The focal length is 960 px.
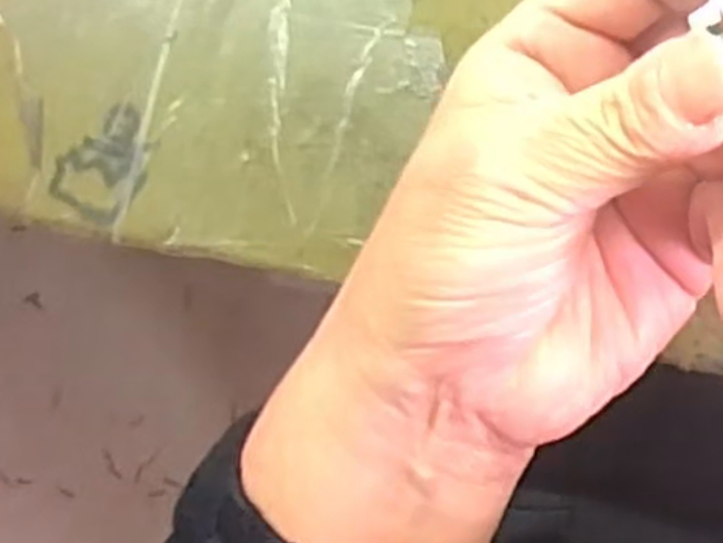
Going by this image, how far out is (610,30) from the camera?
0.639 ft

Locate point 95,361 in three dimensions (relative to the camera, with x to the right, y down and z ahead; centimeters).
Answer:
(-28.4, 9.4, 115.7)

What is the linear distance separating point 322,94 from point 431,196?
79 millimetres

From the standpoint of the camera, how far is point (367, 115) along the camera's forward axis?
25.8 cm

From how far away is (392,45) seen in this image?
0.842ft

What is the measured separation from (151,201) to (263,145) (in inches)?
1.35

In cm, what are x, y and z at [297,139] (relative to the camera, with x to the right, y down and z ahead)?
(-1.6, -3.6, 26.1)

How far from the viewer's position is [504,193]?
0.18 m

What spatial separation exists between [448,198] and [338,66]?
0.09m

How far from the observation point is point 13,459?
115.7cm

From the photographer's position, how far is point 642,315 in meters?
0.21

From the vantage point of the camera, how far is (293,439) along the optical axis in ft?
0.75

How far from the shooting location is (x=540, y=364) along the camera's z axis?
20.6 centimetres

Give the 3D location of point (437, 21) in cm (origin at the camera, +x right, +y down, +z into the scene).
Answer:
(2.0, -6.7, 25.3)

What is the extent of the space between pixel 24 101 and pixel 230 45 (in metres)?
0.06

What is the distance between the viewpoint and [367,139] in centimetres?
25.8

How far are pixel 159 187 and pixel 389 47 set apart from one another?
7.2cm
